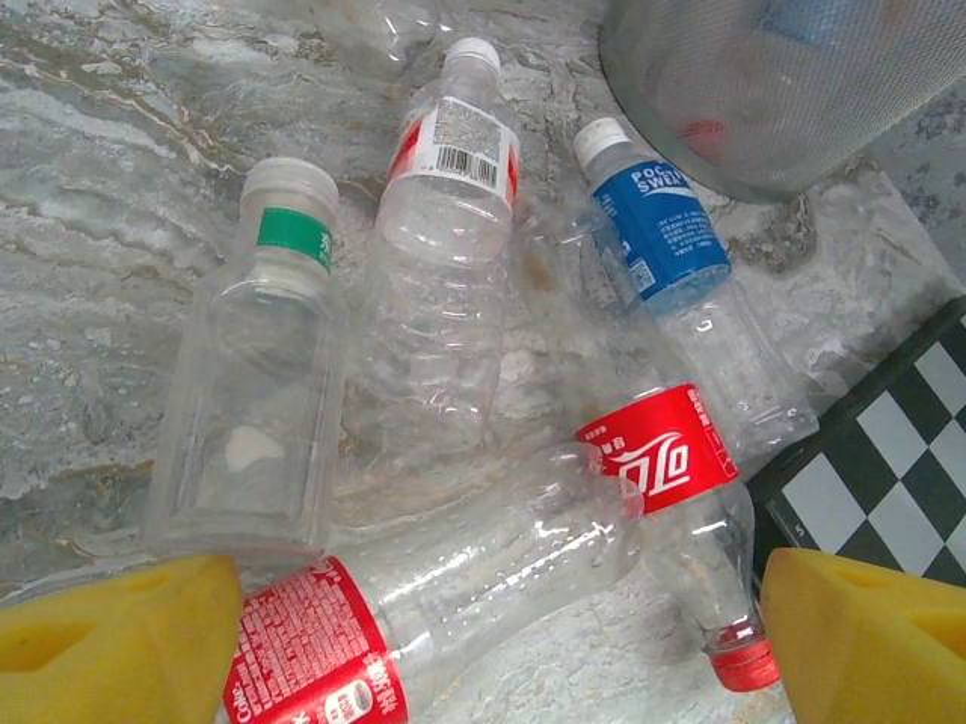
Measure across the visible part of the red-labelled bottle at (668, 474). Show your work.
True span ≈ 27.3 cm
Opposite edges: (530, 199), (772, 682)
Apparent span = √((772 − 530)² + (682 − 199)²) = 540 px
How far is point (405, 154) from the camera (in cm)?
26.6
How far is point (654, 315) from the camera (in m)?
0.31
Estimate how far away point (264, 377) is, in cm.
20.6
